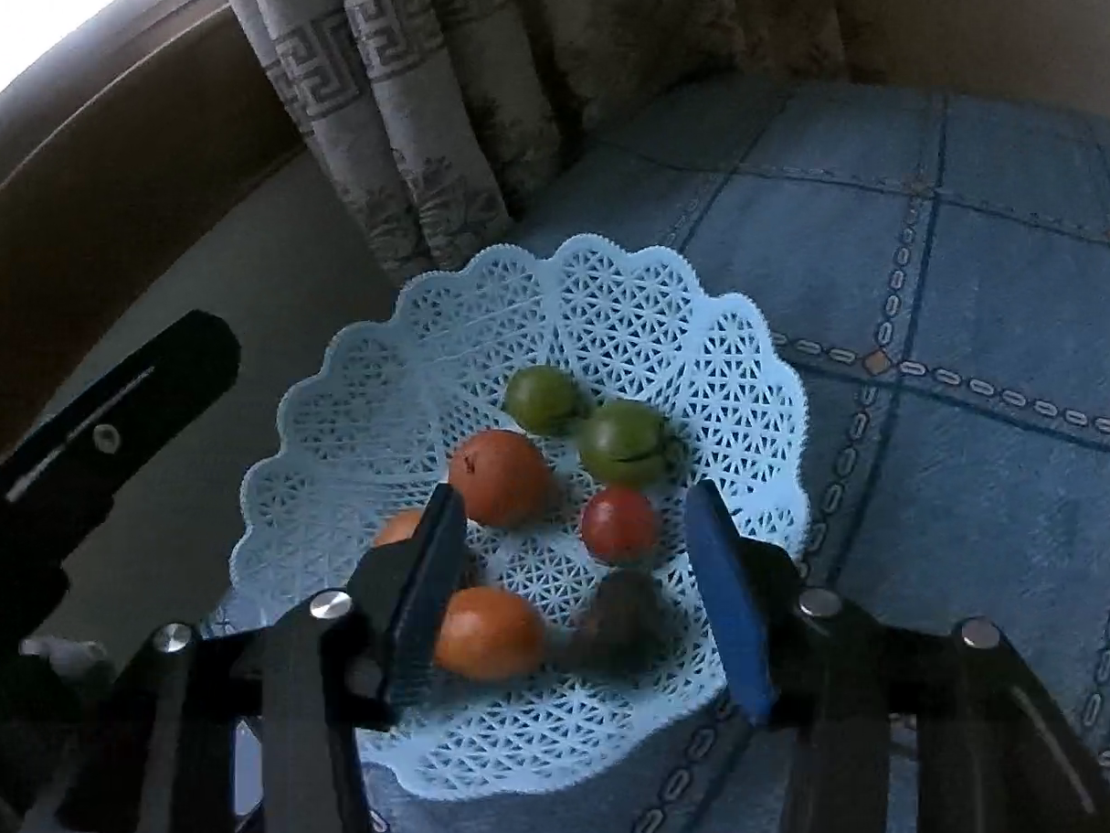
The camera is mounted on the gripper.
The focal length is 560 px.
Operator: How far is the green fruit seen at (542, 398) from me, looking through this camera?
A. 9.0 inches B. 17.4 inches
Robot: A
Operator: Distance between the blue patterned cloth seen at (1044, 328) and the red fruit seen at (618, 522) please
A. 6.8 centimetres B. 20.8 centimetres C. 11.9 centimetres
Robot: B
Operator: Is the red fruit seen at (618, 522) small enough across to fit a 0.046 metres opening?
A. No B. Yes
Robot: B
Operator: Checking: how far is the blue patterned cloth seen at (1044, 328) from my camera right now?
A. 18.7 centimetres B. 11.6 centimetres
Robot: A
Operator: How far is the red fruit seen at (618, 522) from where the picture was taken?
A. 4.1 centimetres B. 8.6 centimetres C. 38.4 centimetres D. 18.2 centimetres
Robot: D
